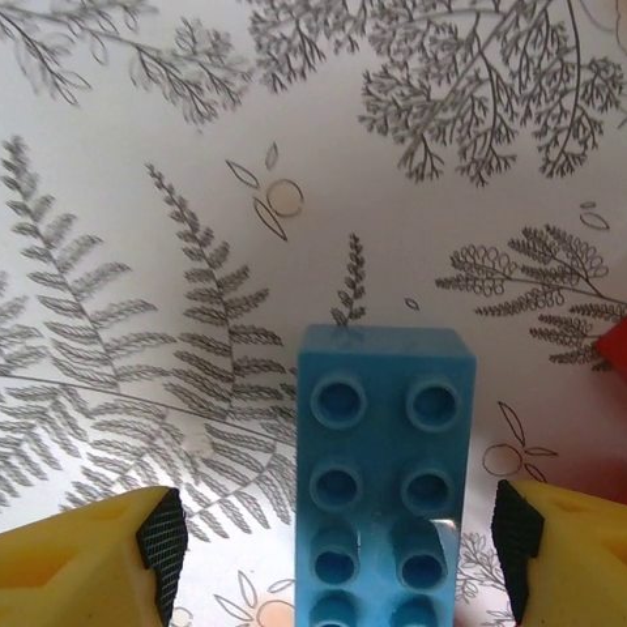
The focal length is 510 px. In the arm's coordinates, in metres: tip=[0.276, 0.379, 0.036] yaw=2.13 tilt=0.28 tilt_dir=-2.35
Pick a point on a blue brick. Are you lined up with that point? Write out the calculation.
Blue brick: at (384, 470)
Where the gripper would land: (339, 507)
Error right in the picture ~ 0.008 m
Error up in the picture ~ 0.008 m
Picture right, in the arm's axes = (cos(yaw), sin(yaw)) = (cos(2.13), sin(2.13)) = (-0.531, 0.848)
Picture up, in the arm's axes = (-sin(yaw), cos(yaw)) = (-0.848, -0.531)
Move = error right * picture right + error up * picture up = 0.008 * (-0.531, 0.848) + 0.008 * (-0.848, -0.531) = (-0.011, 0.003) m
Target = tip + move = (0.276, 0.379) + (-0.011, 0.003) = (0.265, 0.382) m
Length of the move = sqrt((-0.011)**2 + 0.003**2) = 0.011 m
Lined up (within 0.02 m)? 0.011 < 0.02, so yes
